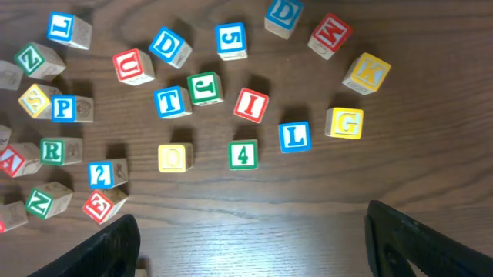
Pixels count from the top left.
Does forward motion of 200 mm put the gripper's fingertips on the far side of the point level with the yellow block located at [344, 118]?
A. No B. Yes
B. Yes
gripper close to the yellow block located at [344, 118]: should it move right or left to back off?
A. right B. left
B. left
Does the yellow block located at [344, 118] need to move down or up in the image so that it reaches the cube located at [368, 69]?
A. up B. down
A. up
Toward which side of the picture must the cube located at [368, 69] be pushed to come into line with the gripper?
A. left B. right
A. left
